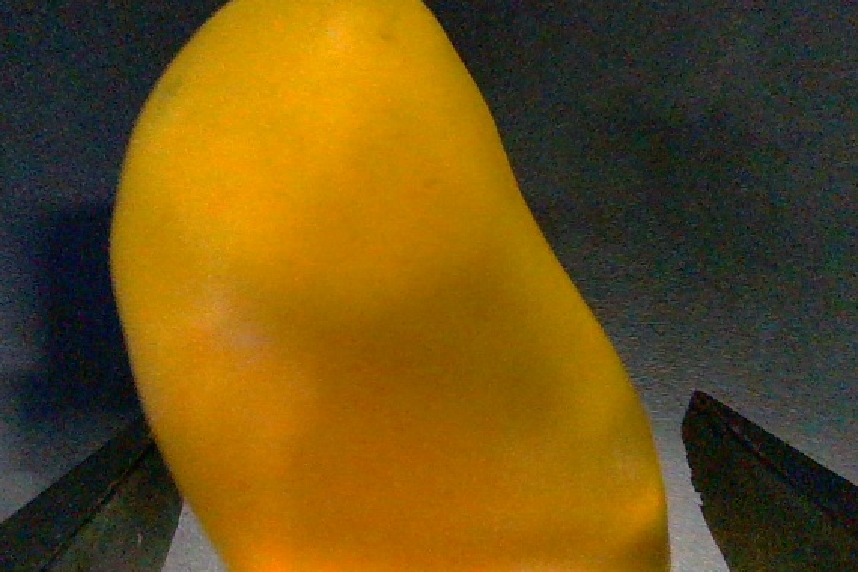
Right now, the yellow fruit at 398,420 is 3.2 cm from the gripper tips.
